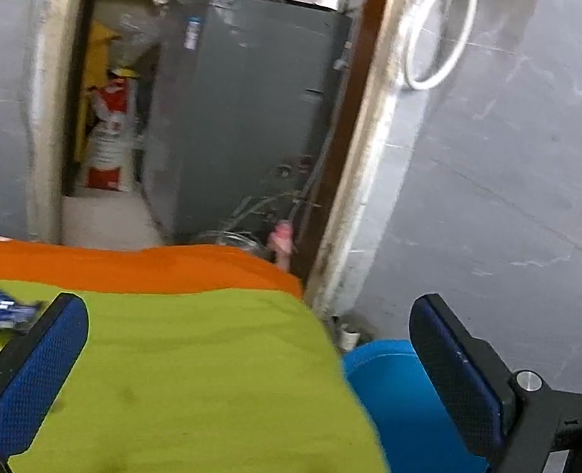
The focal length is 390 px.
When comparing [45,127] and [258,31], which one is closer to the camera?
[45,127]

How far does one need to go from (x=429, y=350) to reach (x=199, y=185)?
3.615 feet

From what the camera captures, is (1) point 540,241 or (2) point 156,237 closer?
(1) point 540,241

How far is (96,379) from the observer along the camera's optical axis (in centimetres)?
21.6

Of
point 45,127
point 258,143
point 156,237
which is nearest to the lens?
point 45,127

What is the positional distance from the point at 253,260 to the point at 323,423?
0.217 metres

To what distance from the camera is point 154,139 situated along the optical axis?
1326mm

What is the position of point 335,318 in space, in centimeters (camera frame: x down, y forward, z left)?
(24.8, 113.6, -13.7)

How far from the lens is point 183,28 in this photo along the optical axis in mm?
1047

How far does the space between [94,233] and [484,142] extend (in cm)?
121.5

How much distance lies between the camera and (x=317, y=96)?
117.3 cm

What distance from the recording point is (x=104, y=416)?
19.5 centimetres

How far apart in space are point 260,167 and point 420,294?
0.627m

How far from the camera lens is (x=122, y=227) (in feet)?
4.255

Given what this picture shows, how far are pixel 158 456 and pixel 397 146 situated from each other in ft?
2.867

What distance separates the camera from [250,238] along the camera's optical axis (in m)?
1.182

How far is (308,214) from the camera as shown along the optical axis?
108.9 centimetres

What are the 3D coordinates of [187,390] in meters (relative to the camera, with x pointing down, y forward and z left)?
(0.101, 0.228, 0.064)

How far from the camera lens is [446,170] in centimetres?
83.8

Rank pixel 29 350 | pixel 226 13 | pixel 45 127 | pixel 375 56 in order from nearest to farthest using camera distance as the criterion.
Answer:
pixel 29 350 → pixel 45 127 → pixel 375 56 → pixel 226 13

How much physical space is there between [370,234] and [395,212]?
0.090 m

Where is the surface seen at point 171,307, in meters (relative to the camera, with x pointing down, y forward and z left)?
(0.059, 0.297, 0.095)

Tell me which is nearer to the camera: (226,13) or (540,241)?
(540,241)
